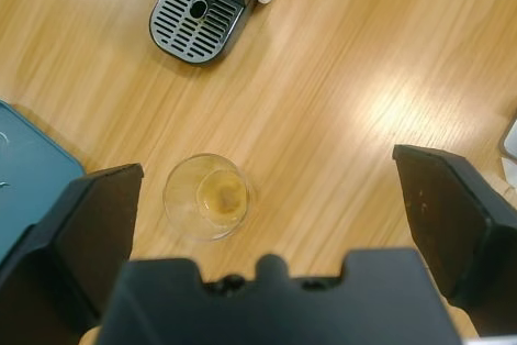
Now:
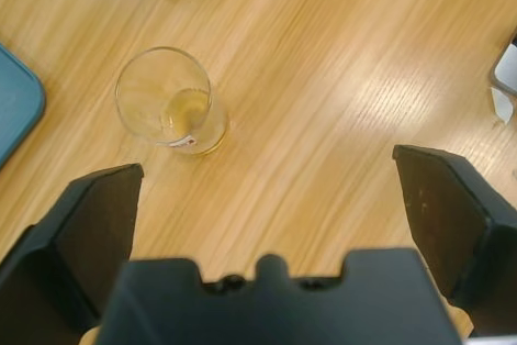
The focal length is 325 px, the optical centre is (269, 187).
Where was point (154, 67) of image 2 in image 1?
[194, 166]
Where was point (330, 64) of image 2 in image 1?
[350, 139]
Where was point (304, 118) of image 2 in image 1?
[328, 190]
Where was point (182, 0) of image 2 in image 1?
[209, 85]
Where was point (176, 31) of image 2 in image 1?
[204, 113]
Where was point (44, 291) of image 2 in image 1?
on the gripper
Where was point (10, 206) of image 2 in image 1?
hidden
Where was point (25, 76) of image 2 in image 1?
[66, 159]
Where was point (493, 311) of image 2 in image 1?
on the gripper
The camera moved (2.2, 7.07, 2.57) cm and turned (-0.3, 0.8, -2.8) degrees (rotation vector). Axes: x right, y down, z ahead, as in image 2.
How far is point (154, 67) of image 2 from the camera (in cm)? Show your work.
Match in image 1: (194, 166)
Lens distortion: small
With the camera's turn undone = (194, 166) rotated by (0.3, -0.8, 2.8) degrees = (190, 160)
Parallax in y = 160 - 67 = 93 px
Pixels from centre = 160 - 187 = -27 px
Depth = (focal length * move down - pixels from centre * move ahead) / parallax = (325 * 7.07 - (-27) * 2.57) / 93 = (2297.75 - (-69.39)) / 93 = 2367.14 / 93 = 25.5 cm
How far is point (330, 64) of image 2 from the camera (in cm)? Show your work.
Match in image 1: (350, 139)
Lens distortion: small
With the camera's turn undone = (350, 139) rotated by (0.3, -0.8, 2.8) degrees = (348, 141)
Parallax in y = 141 - 64 = 77 px
Pixels from centre = 141 - 187 = -46 px
Depth = (focal length * move down - pixels from centre * move ahead) / parallax = (325 * 7.07 - (-46) * 2.57) / 77 = (2297.75 - (-118.22)) / 77 = 2415.97 / 77 = 31.4 cm
